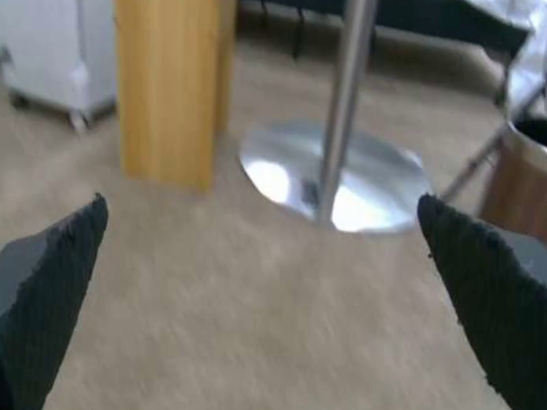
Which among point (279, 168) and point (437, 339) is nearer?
point (437, 339)

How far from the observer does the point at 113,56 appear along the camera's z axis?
1116mm

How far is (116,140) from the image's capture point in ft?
3.522

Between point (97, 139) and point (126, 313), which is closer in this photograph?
point (126, 313)

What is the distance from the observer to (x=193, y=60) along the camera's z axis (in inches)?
32.51

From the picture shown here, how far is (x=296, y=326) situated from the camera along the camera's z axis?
667 millimetres

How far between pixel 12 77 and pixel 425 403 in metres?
1.240

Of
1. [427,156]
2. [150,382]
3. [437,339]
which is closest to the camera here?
[150,382]

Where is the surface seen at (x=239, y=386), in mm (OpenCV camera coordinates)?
(-51, 201, 561)

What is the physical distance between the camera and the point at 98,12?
3.361 ft

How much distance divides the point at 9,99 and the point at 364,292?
3.898 feet

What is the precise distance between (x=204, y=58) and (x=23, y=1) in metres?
0.588

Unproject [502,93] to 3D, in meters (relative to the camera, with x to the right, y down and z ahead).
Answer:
(1.082, -0.398, 1.937)

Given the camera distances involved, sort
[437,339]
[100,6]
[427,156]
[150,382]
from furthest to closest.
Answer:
[427,156] > [100,6] > [437,339] > [150,382]

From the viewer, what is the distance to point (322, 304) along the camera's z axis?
2.353ft

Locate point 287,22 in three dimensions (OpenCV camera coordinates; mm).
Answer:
(85, -910, 2568)

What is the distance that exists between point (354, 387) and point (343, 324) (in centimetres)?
10.6

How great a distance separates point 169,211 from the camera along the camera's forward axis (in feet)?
2.807

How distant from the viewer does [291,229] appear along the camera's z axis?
0.883 meters

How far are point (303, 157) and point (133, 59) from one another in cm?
52.1

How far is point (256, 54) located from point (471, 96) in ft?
3.465

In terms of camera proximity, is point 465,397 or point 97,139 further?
point 97,139

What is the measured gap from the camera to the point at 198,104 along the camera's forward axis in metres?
0.859
